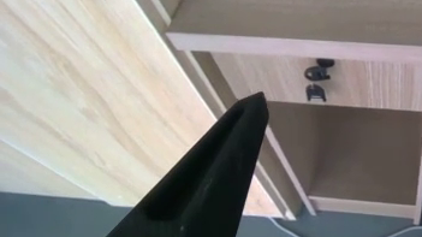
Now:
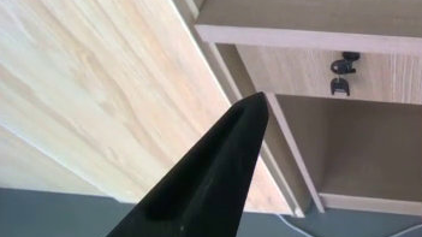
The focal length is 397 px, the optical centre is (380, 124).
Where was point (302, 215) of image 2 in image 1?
[293, 218]
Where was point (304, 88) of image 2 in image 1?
[283, 94]
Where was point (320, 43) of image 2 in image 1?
[294, 51]
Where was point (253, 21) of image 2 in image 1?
[224, 28]
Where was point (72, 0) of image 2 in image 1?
[43, 9]
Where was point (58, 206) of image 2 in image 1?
[51, 209]
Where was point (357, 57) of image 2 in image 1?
[331, 63]
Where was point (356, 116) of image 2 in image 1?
[347, 118]
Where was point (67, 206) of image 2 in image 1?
[61, 209]
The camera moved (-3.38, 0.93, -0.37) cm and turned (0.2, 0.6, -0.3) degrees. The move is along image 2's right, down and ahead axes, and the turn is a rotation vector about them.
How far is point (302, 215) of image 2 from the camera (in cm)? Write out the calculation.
Same point in image 1: (293, 218)
Lens distortion: small
With the camera's turn undone = (293, 218) rotated by (-0.2, -0.6, 0.3) degrees = (288, 219)
Shift in x = 288 - 302 = -14 px
Pixels from centre = 288 - 380 = -92 px
Depth = (focal length * move right - pixels from centre * move ahead) / shift = (397 * (-3.38) - (-92) * (-0.37)) / (-14) = (-1341.86 - 34.04) / (-14) = -1375.9 / (-14) = 98.3 cm
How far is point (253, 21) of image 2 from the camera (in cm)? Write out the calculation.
Same point in image 1: (224, 28)
Lens distortion: small
With the camera's turn undone = (224, 28) rotated by (-0.2, -0.6, 0.3) degrees = (220, 28)
Shift in x = 220 - 253 = -33 px
Pixels from centre = 220 - 380 = -160 px
Depth = (focal length * move right - pixels from centre * move ahead) / shift = (397 * (-3.38) - (-160) * (-0.37)) / (-33) = (-1341.86 - 59.2) / (-33) = -1401.06 / (-33) = 42.5 cm
